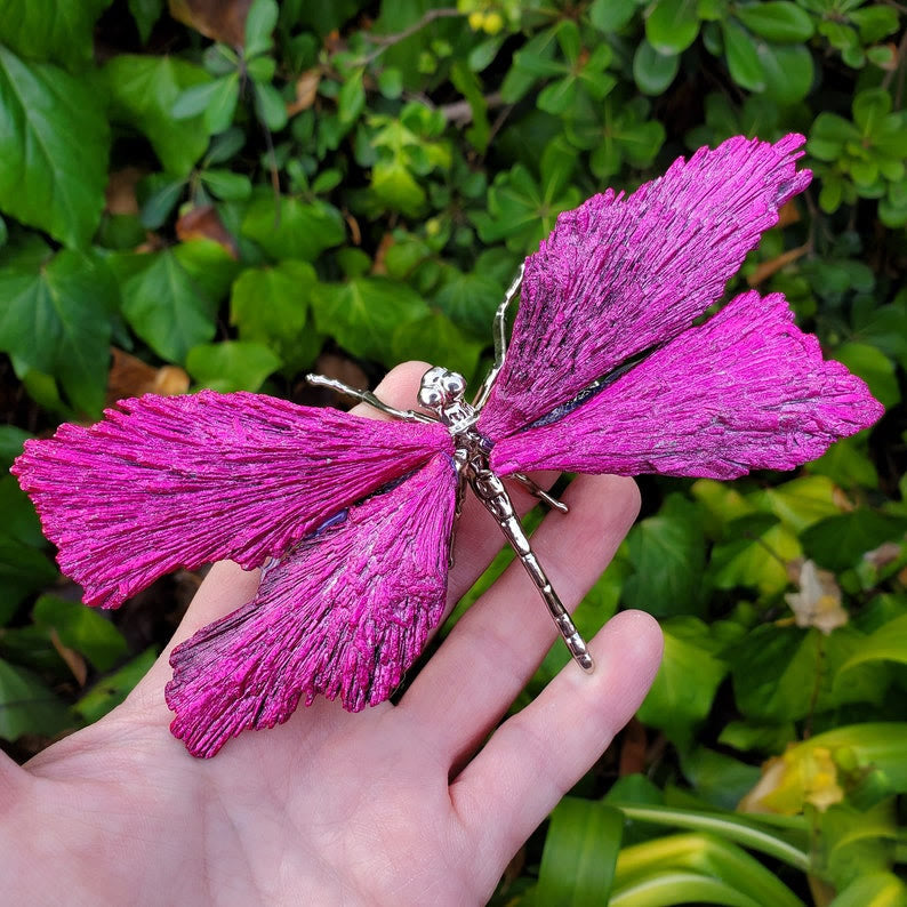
### Would a 0.057 m slot accommodate the pink crystal wing near (x=205, y=483) widthwise?
yes

### The pink crystal wing near (x=205, y=483) — how long is it? Report lengths in m.
0.079 m

### What's the depth of the dragonfly figurine near (x=417, y=464) in this frame? Report lengths in m.
0.266 m

### Farther one, the dried brown leaf near (x=817, y=600) or the pink crystal wing near (x=205, y=483)?
the dried brown leaf

